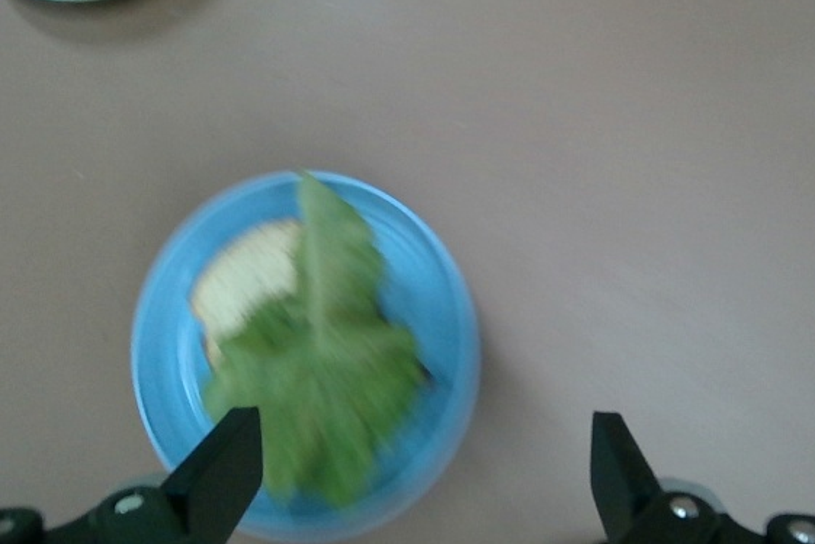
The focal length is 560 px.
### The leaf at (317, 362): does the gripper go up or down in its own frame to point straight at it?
Down

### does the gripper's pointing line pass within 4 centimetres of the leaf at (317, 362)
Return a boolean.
False

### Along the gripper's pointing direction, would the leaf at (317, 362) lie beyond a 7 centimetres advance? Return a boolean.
True

